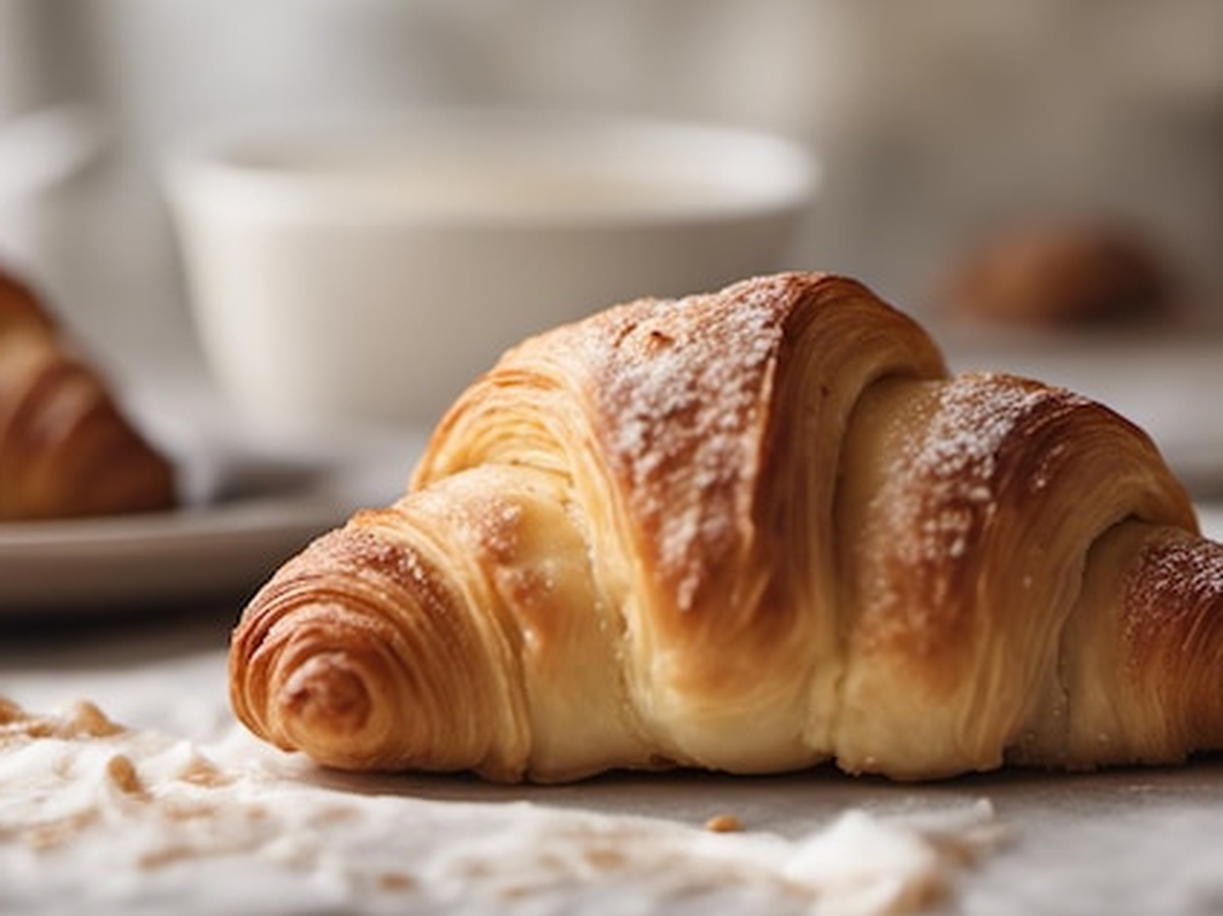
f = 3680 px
Q: depth from camera for the surface at (461, 876)
Use centimeters. Return JSON.
A: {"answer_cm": 41.4}
Q: State how much farther from the camera the surface at (1068, 41) is than the surface at (76, 244). Use centimeters. Return JSON.
A: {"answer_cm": 19.1}
Q: the surface at (602, 876) vs the white ceramic cup located at (455, 244), which is further away
Return JSON.
A: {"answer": "white ceramic cup located at (455, 244)"}
Q: Report the point-to-point distance between the surface at (1068, 41) and the white ceramic cup located at (455, 244). Use centimeters. Return JSON.
A: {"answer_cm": 29.3}
Q: What distance separates the surface at (76, 244) from the surface at (461, 876)? Use centimeters. Return JSON.
A: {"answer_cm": 28.9}
